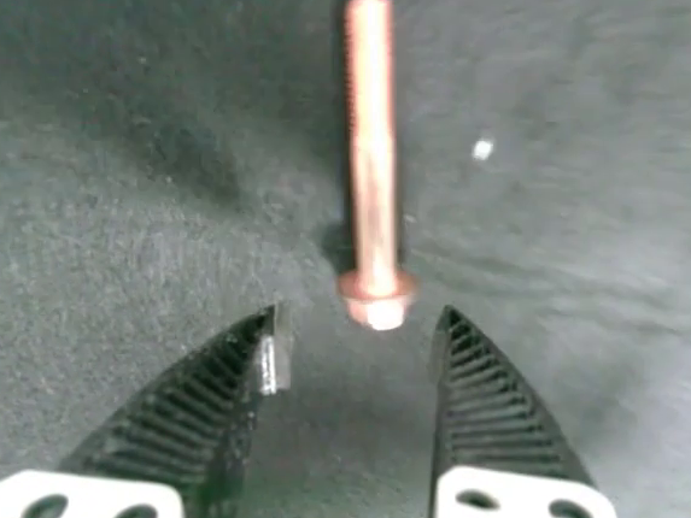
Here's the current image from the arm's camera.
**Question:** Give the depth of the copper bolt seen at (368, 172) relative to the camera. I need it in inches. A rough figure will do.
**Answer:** It's 5 inches away.

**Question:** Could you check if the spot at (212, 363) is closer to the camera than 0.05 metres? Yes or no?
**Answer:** no

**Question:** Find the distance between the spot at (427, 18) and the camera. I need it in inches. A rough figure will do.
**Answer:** 4 inches from the camera.

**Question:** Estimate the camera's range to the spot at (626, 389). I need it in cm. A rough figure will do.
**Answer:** It's roughly 15 centimetres from the lens.

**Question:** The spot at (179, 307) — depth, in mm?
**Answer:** It's about 145 millimetres away.

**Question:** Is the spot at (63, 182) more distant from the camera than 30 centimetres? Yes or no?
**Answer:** no

